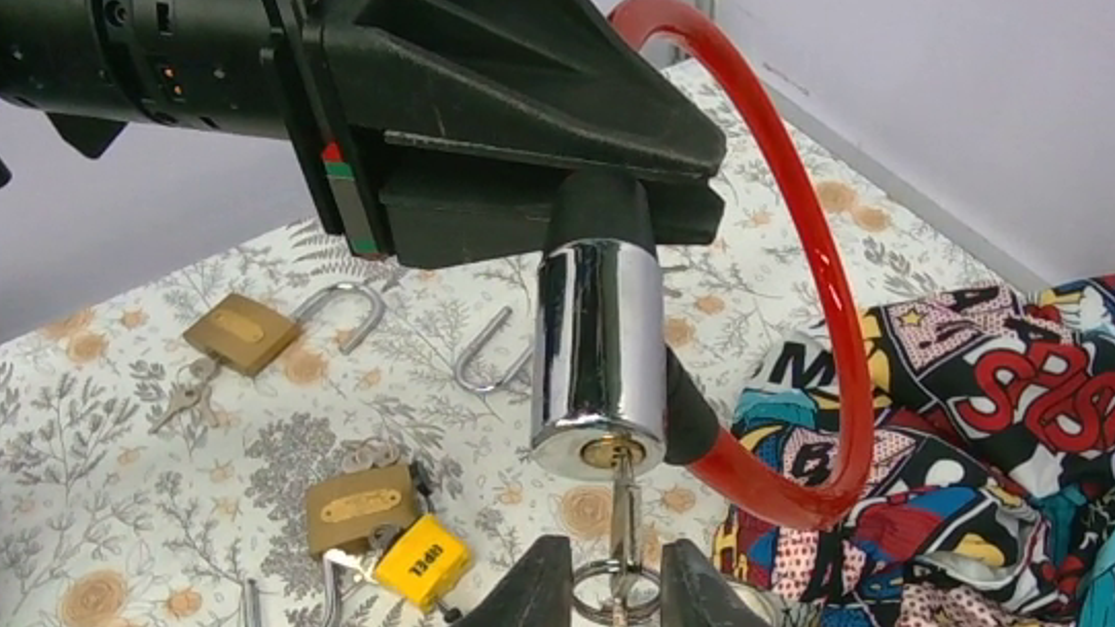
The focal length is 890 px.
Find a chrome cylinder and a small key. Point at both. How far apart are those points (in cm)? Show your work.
Chrome cylinder: at (601, 292), depth ≈ 16.4 cm
Small key: at (184, 397), depth ≈ 62.2 cm
Offset in the image plane ≈ 30.2 cm
Depth offset = 62.2 - 16.4 = 45.8 cm
Total distance = √(offset in the image plane² + depth offset²) = √(30.2² + 45.8²) = 54.9 cm
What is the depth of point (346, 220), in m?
0.215
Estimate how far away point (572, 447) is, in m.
0.158
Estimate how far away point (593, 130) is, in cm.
17.9
